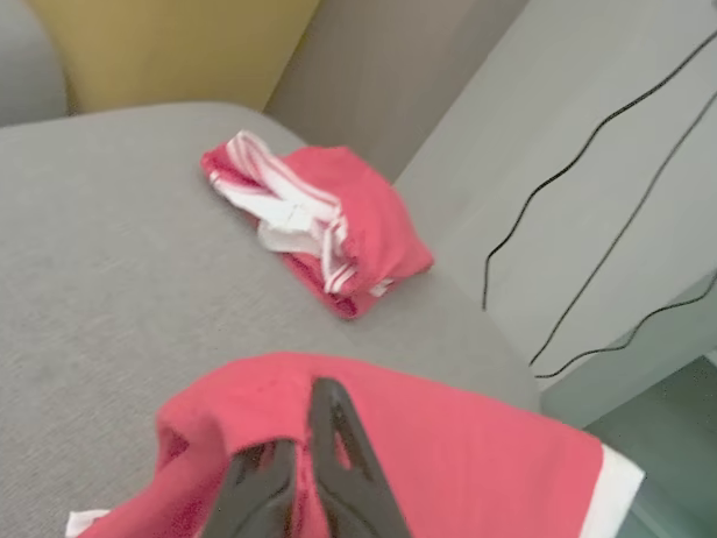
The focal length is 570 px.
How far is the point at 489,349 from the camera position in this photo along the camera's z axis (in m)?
0.608

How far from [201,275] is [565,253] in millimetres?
757

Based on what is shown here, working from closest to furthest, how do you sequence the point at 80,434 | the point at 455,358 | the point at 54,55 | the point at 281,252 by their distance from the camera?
the point at 80,434, the point at 281,252, the point at 455,358, the point at 54,55

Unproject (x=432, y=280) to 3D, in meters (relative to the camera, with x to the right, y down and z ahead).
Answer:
(0.079, 0.013, 0.634)

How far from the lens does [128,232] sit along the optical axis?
414 mm

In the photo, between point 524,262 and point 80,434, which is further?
point 524,262

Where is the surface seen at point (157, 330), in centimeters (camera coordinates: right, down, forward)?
(-13.2, 4.0, 36.2)

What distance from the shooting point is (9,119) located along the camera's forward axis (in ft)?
1.943

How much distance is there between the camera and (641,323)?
0.909 metres

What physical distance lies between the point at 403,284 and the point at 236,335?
231 mm

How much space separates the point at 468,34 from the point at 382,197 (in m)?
0.399

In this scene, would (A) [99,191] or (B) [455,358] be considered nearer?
(A) [99,191]

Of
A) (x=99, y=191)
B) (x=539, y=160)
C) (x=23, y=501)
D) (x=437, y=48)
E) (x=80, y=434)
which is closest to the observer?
(x=23, y=501)

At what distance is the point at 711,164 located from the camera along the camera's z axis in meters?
0.893

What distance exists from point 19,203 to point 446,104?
2.626 ft

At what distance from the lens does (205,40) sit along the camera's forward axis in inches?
27.78

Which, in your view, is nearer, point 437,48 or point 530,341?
point 437,48

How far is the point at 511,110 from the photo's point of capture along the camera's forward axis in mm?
1019

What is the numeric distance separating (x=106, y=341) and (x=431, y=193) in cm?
85.6

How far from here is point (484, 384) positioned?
55.5cm

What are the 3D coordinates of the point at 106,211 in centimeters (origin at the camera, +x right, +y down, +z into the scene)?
(-18.9, -4.4, 42.0)

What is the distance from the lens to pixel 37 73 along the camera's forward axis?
2.025 ft

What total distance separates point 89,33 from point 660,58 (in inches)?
30.81
